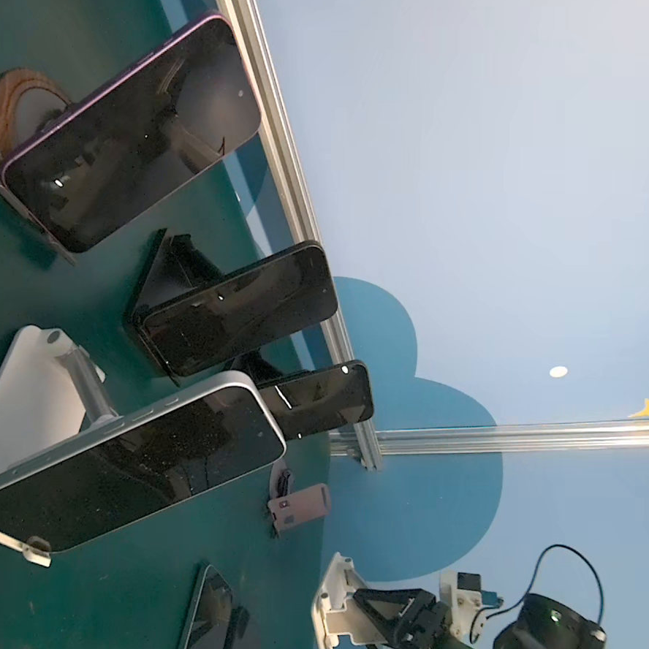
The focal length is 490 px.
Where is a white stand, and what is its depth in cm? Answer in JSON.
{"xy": [34, 411], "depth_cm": 27.5}
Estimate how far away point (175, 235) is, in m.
0.422
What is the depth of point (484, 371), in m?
0.788
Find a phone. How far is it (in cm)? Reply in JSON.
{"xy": [175, 113], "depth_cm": 26.4}
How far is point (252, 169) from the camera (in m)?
0.562
